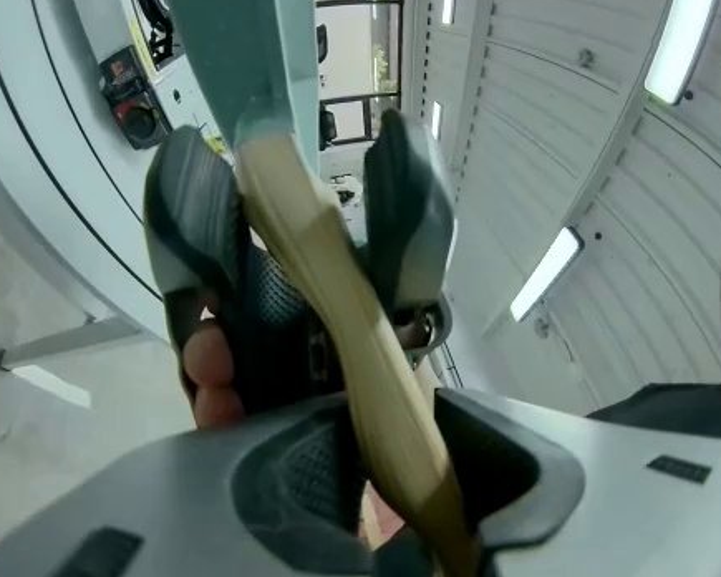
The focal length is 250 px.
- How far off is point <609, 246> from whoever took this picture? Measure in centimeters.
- 120.2 cm
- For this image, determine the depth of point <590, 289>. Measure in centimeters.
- 144.4 cm
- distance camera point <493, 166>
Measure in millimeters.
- 2327 mm
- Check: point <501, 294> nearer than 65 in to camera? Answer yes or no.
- No
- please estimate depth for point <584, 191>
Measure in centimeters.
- 115.7 cm
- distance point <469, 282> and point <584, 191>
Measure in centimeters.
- 246.6 cm
